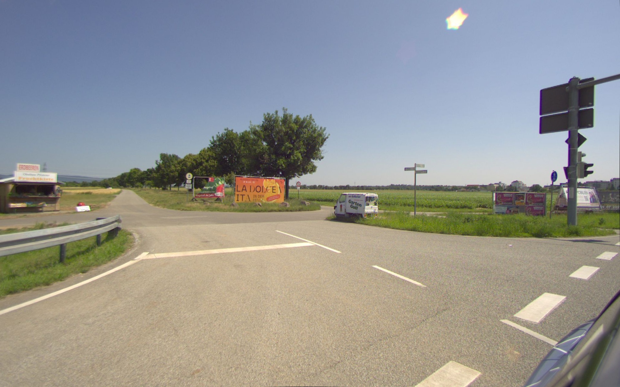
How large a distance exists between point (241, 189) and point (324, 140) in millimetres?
13204

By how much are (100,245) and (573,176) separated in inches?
704

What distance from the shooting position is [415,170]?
20.2m

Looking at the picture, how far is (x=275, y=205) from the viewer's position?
3053cm

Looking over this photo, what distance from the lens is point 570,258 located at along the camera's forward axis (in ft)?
24.1

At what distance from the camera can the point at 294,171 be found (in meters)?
38.4

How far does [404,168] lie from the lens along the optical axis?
2090 cm

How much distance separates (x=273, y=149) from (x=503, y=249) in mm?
31885

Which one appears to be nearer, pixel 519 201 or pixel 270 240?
pixel 270 240

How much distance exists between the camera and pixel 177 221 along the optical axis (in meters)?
16.0

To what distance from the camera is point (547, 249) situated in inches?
342

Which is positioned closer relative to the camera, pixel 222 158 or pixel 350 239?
pixel 350 239

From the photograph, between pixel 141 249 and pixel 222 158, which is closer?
pixel 141 249

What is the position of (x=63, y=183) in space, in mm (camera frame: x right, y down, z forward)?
(-19127, -436, 25306)

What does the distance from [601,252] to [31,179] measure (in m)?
31.8

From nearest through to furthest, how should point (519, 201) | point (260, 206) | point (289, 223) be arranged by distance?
point (289, 223) < point (519, 201) < point (260, 206)

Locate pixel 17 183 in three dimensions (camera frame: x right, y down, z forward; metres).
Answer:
(-20.68, -0.46, 23.01)

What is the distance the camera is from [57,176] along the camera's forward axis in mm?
24955

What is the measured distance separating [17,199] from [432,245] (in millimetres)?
28017

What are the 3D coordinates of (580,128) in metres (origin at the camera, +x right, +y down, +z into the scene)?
(11.92, -2.55, 13.92)

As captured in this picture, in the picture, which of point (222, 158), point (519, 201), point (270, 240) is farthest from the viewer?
point (222, 158)

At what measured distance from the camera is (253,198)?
31.9m

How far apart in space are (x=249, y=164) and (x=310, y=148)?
25.9ft
